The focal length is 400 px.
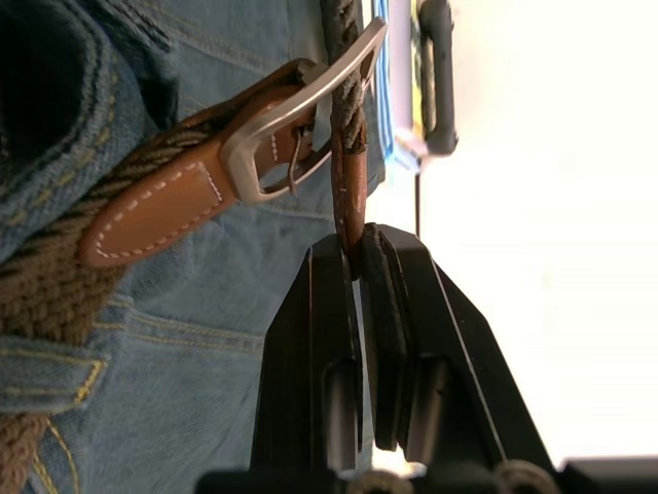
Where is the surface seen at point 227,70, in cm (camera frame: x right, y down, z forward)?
(-5.6, -9.5, 22.5)

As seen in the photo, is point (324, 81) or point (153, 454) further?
point (153, 454)

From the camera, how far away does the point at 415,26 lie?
0.539 meters

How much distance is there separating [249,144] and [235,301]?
0.151 meters

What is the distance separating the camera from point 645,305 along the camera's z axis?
54.4 centimetres

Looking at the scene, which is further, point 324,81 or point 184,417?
point 184,417

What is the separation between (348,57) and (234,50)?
0.184 metres

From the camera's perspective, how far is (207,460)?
200 millimetres

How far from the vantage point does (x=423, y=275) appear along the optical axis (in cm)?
7.1

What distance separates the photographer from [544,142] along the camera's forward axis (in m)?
0.607

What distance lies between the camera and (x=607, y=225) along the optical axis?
0.567 meters

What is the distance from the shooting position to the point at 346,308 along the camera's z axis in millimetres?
69

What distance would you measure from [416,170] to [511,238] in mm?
183

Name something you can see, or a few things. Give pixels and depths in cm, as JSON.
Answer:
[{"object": "buckle", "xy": [243, 163], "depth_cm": 8.6}]

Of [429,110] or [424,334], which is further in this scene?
[429,110]

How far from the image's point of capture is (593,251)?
0.573 m

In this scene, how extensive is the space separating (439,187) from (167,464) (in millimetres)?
580

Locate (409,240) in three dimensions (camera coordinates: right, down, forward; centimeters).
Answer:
(1.7, 0.0, 8.2)
